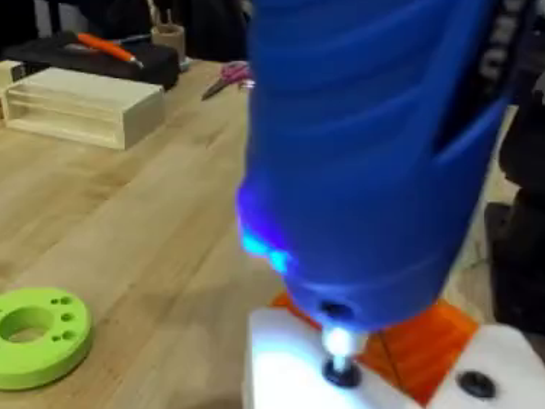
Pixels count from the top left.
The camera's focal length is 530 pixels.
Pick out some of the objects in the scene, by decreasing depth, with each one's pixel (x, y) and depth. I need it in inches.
pink scissors: [235, 71]; 36.9 in
wooden pen holder: [171, 35]; 35.4 in
orange pen: [89, 39]; 33.1 in
black pouch: [161, 65]; 32.1 in
wooden box: [115, 113]; 25.6 in

